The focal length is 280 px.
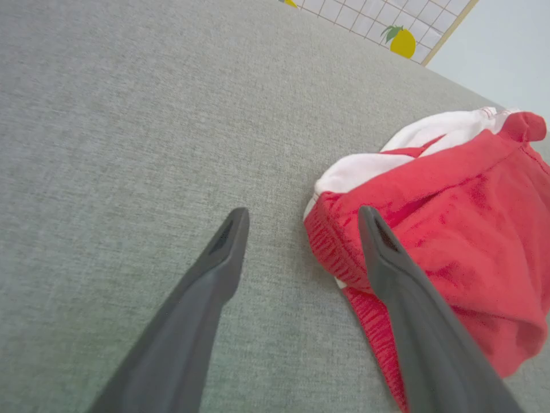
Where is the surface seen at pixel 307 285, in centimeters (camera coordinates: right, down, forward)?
(1.6, 3.8, 13.6)

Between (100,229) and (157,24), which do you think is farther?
(157,24)

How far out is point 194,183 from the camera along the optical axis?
0.465ft

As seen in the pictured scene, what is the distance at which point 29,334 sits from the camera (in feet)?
0.320

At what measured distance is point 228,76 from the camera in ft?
0.615

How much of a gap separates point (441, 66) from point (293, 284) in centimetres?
115.6

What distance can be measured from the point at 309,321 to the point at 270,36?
22.6 cm

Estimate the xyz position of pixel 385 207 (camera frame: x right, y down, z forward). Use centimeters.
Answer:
(6.0, 0.1, 14.9)

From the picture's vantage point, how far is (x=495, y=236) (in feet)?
0.484

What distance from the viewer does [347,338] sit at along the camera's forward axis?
0.131 m

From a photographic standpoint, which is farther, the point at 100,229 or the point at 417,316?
the point at 100,229

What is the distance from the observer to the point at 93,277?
111mm

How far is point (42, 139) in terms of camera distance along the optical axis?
13.0 centimetres

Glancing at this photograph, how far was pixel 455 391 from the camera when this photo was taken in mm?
56

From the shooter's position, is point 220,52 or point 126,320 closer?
point 126,320

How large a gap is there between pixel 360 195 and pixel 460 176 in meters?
0.088

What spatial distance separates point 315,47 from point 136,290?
244 mm

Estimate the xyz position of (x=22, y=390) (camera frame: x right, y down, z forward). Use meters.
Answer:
(-0.081, 0.059, 0.091)

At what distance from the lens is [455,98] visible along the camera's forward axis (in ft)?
1.022

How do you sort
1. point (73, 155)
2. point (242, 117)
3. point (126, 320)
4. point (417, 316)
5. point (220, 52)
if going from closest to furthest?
point (417, 316)
point (126, 320)
point (73, 155)
point (242, 117)
point (220, 52)

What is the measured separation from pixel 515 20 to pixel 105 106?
1.206 metres

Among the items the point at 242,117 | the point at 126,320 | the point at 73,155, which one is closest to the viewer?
the point at 126,320

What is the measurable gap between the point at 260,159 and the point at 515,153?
23.3 centimetres
